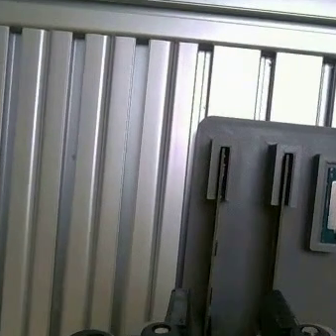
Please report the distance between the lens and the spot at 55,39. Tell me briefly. Somewhere near 0.256 m.
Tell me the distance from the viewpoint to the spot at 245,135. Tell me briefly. Close to 0.241 m.
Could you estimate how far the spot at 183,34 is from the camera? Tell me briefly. Somewhere near 0.250 m.
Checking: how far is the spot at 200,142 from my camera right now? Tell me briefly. Roughly 0.244 m from the viewpoint.
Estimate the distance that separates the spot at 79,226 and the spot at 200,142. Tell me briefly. Roughly 0.094 m in a straight line.
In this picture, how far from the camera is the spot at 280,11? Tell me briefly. 0.245 m.
